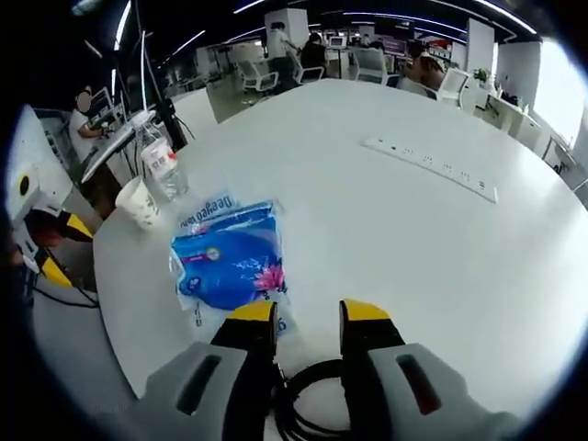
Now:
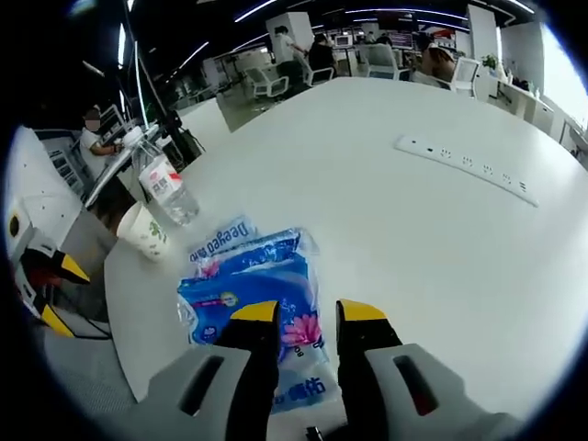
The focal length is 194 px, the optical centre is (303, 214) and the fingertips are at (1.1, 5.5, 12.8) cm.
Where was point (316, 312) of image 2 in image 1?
[281, 262]
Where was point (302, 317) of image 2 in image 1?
[270, 267]
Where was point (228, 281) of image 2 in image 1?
[213, 237]
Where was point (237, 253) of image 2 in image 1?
[222, 219]
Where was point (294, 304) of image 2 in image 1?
[264, 255]
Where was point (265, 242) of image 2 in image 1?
[245, 210]
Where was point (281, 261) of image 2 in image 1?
[256, 221]
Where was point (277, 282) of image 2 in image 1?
[253, 238]
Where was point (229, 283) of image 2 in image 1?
[214, 239]
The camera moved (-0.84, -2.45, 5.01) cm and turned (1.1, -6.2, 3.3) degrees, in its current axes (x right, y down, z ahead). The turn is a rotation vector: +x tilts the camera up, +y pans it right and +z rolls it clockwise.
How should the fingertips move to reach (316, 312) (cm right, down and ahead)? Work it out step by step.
In image 1: (281, 262)
Lens distortion: too large to triangulate
Depth ≈ 13.7 cm
Right of the camera ≈ 1.0 cm
Down from the camera ≈ 7.6 cm
Offset = (right, down, depth) − fingertips = (1.0, 7.6, 13.7) − (1.1, 5.5, 12.8) = (-0.1, 2.1, 0.9) cm
Between the fingers? no
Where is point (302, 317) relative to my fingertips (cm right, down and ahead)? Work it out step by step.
In image 1: (270, 267)
Lens distortion: too large to triangulate
Depth ≈ 13.7 cm
Right of the camera ≈ 0.0 cm
Down from the camera ≈ 8.0 cm
Offset = (right, down, depth) − fingertips = (0.0, 8.0, 13.7) − (1.1, 5.5, 12.8) = (-1.1, 2.5, 0.9) cm
Between the fingers? no
